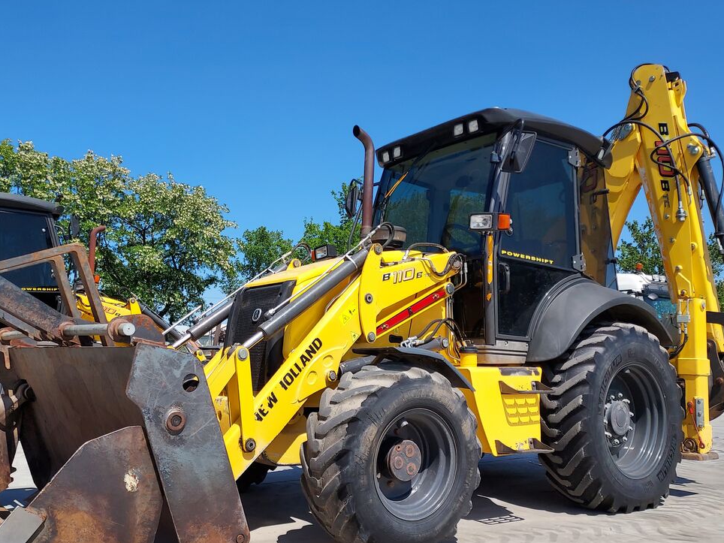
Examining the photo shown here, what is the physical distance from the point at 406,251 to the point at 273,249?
1161 inches

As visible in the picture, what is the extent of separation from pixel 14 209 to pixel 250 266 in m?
25.2

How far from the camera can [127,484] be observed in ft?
9.97

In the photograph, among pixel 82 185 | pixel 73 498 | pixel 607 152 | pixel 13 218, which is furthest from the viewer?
pixel 82 185

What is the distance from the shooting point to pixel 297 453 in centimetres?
454

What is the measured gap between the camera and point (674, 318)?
7.07 m

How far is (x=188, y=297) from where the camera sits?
71.2 ft

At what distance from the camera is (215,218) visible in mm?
22491

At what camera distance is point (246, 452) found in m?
3.98

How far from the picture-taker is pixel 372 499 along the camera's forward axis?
3981 mm

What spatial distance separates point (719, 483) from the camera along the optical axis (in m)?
7.19

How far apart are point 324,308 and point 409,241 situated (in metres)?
1.44

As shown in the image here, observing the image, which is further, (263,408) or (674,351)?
(674,351)

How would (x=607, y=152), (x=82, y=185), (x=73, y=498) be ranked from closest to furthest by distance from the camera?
(x=73, y=498) < (x=607, y=152) < (x=82, y=185)

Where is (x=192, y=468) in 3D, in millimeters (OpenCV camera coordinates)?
(-786, 913, 3190)

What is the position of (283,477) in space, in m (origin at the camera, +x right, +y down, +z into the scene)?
(-0.80, 2.09, 7.02)

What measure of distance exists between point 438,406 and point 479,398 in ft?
2.26

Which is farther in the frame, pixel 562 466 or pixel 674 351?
pixel 674 351

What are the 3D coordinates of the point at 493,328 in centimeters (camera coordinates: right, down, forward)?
(100, 44, 540)

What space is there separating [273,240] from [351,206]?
95.2 feet

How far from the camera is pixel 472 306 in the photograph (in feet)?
18.3

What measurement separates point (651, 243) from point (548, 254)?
25.0 metres

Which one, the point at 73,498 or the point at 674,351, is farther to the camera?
the point at 674,351
